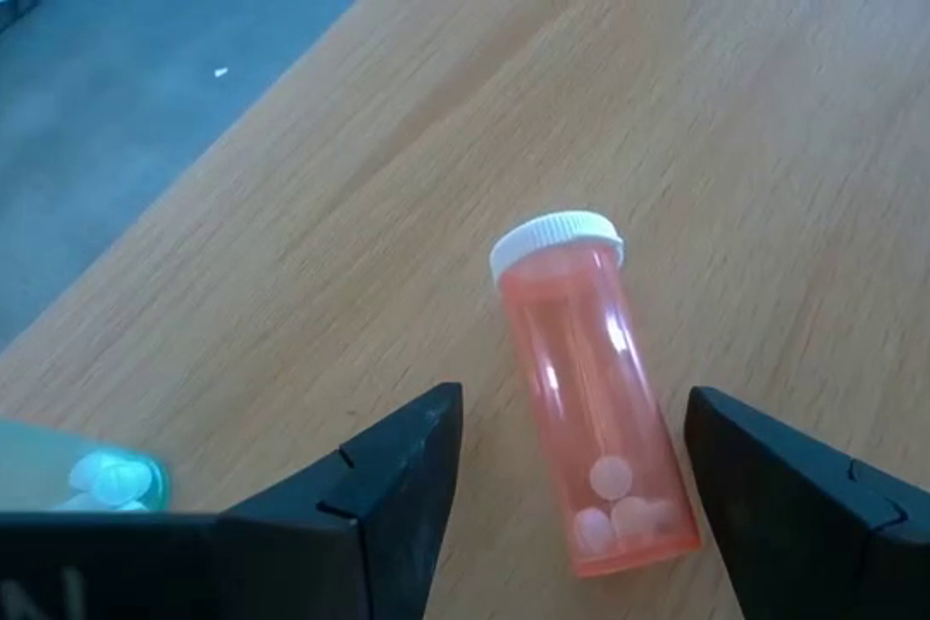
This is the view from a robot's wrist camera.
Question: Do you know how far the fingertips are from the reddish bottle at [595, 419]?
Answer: Around 0.4 centimeters.

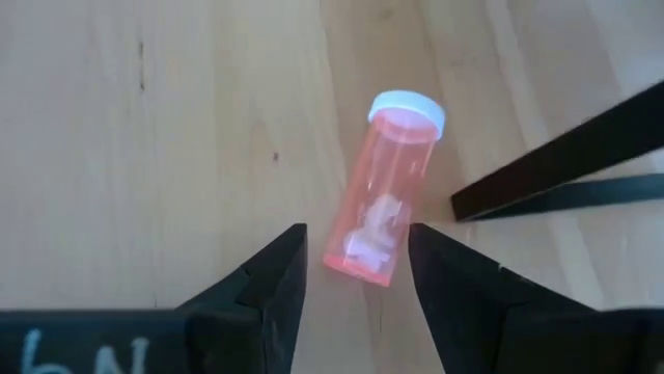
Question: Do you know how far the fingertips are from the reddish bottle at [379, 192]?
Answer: Around 1.7 centimeters.

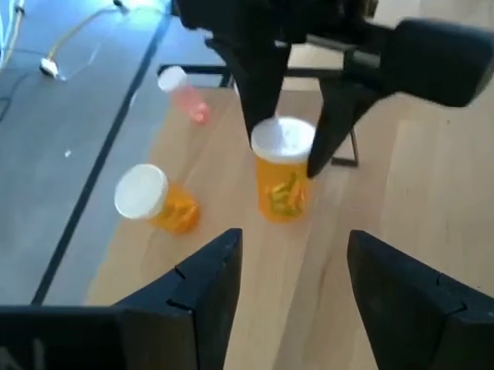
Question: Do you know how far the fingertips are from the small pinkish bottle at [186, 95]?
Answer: Around 25.7 centimeters.

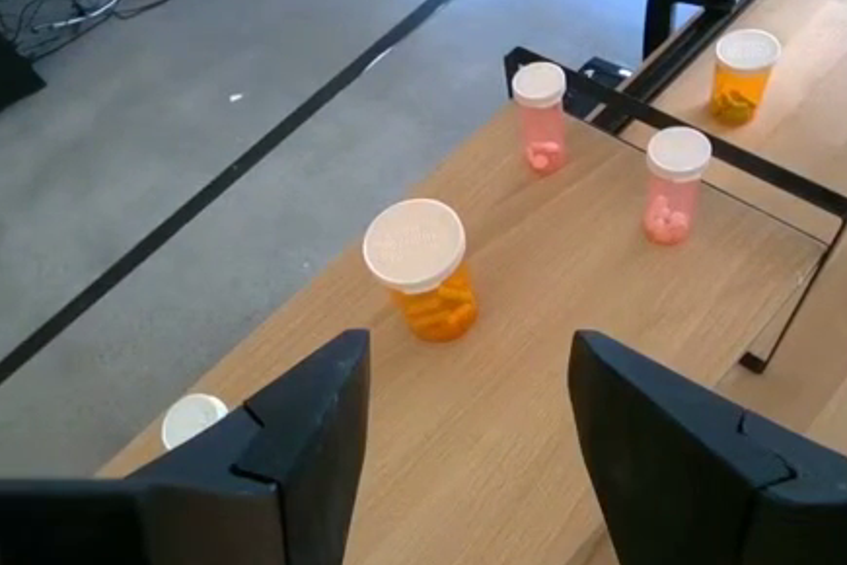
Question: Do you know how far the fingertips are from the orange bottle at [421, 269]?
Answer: Around 16.5 centimeters.

